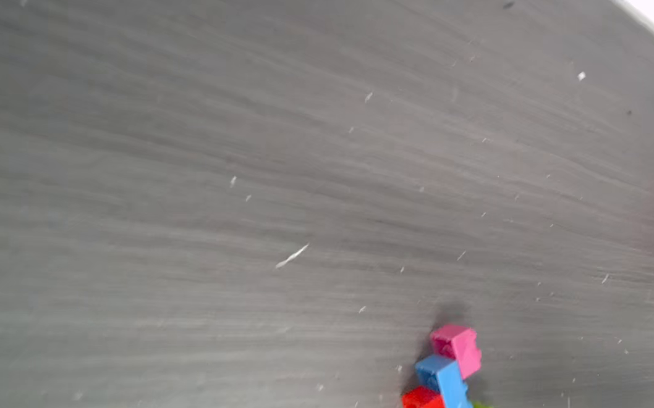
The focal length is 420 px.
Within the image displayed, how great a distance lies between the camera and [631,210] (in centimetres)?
42.6

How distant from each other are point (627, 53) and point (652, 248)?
23.0cm

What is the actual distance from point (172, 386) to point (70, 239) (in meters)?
0.09

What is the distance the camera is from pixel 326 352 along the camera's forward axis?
0.29 meters

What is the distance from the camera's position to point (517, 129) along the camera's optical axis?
376 mm

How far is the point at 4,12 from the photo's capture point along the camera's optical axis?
26.2 centimetres

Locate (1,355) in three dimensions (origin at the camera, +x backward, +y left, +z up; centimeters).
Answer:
(-23.8, 15.0, -7.0)

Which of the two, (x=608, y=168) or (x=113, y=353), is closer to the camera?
(x=113, y=353)

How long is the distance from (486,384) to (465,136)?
20.5cm

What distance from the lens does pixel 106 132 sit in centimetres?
26.7

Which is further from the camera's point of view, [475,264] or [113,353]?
[475,264]

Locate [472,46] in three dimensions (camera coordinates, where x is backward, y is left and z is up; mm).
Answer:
(-371, -133, 133)

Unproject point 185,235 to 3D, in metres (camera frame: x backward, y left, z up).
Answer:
(-0.271, 0.078, -0.019)

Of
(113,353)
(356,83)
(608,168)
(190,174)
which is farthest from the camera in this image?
(608,168)

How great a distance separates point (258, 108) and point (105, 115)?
0.263ft

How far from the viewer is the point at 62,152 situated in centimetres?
25.9

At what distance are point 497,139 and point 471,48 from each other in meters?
0.08

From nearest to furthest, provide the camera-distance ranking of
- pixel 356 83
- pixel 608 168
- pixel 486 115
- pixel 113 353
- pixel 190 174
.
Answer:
pixel 113 353, pixel 190 174, pixel 356 83, pixel 486 115, pixel 608 168

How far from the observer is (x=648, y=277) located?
0.42 meters

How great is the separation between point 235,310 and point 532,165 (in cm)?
29.3

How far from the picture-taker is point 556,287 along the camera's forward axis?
14.49 inches

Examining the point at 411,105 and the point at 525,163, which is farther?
the point at 525,163

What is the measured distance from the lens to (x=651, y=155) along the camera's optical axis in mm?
455
